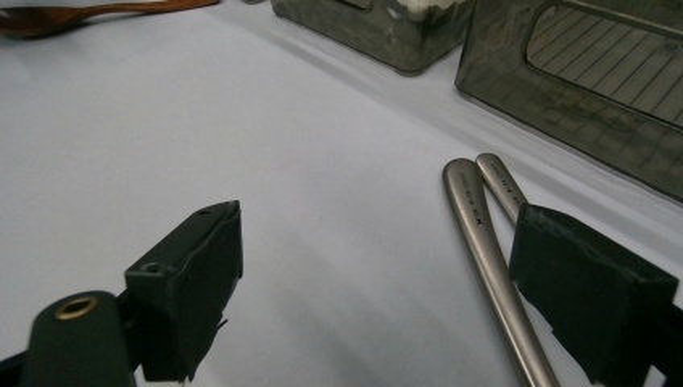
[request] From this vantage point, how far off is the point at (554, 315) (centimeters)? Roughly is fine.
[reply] 8 cm
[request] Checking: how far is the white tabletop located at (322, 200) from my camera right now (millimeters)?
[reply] 164 mm
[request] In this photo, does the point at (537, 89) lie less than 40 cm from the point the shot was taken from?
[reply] Yes
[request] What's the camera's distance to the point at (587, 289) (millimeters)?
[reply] 69 mm
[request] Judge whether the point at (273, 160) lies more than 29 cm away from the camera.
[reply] No
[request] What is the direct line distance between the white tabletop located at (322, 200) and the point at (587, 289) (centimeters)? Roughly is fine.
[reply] 11 cm
